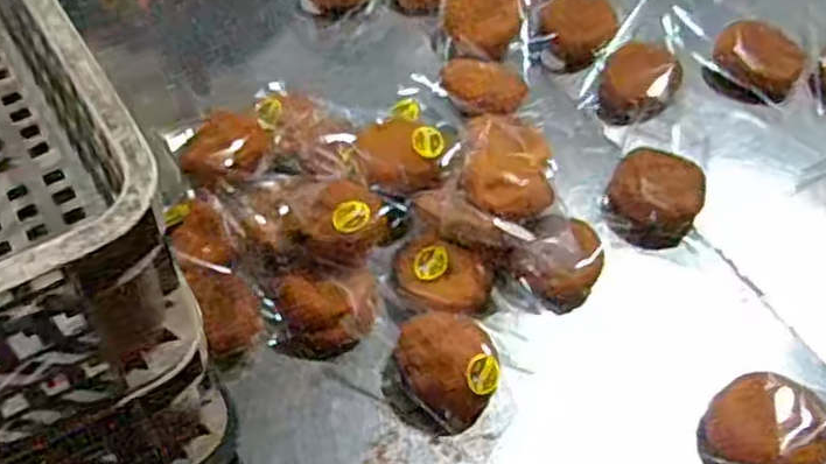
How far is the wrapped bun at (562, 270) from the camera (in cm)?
83.3
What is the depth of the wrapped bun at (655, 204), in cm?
87.1
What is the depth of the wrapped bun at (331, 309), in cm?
81.1
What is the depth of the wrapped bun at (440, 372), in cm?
77.0
